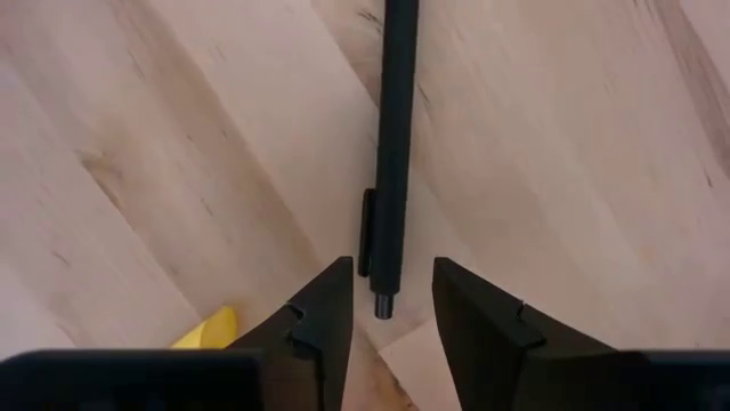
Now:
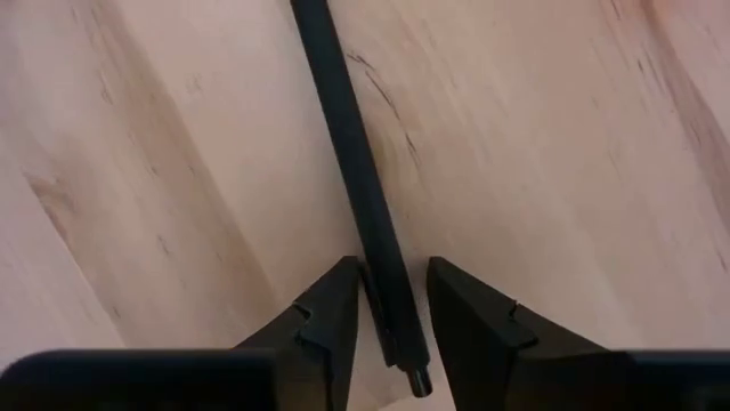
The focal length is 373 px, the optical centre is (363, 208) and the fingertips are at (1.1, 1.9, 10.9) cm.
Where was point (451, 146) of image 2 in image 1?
[462, 98]
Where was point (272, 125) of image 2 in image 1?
[302, 88]
